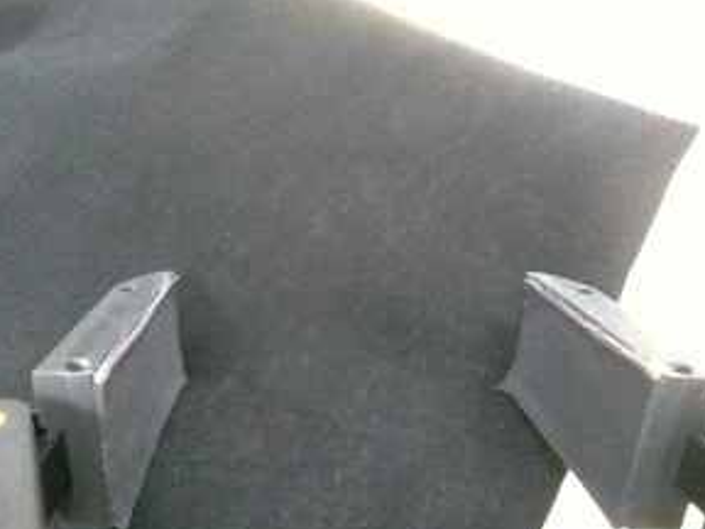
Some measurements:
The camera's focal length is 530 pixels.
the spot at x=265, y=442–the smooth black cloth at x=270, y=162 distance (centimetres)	7
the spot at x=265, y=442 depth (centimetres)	9
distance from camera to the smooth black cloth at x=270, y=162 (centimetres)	13
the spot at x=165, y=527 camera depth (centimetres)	8
